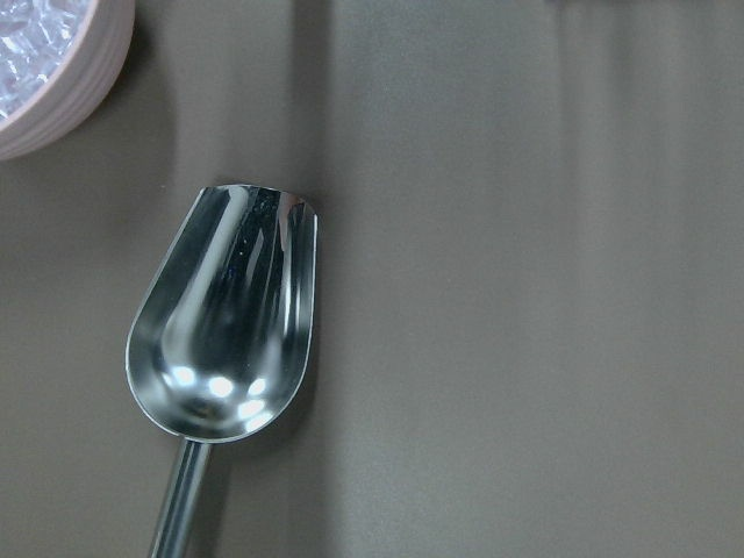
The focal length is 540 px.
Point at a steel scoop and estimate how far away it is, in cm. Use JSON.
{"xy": [227, 337], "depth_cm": 27.7}
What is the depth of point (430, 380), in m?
0.30
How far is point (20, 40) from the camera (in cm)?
27.5
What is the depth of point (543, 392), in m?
0.30
